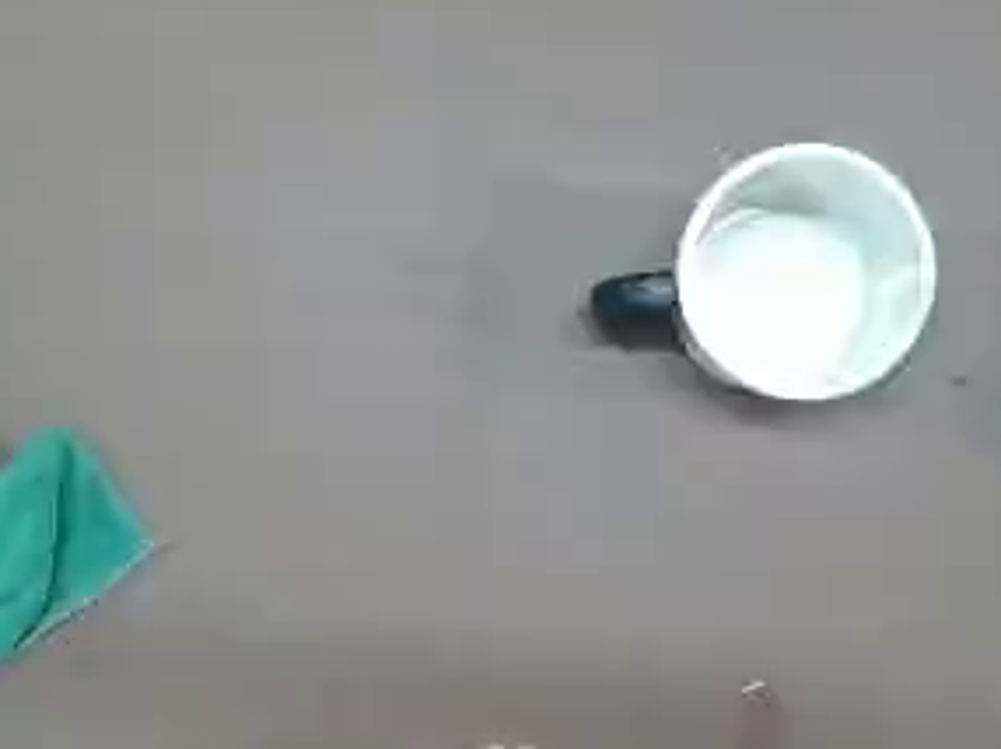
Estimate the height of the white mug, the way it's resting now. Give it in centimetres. 7.4
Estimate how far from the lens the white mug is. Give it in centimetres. 57.3
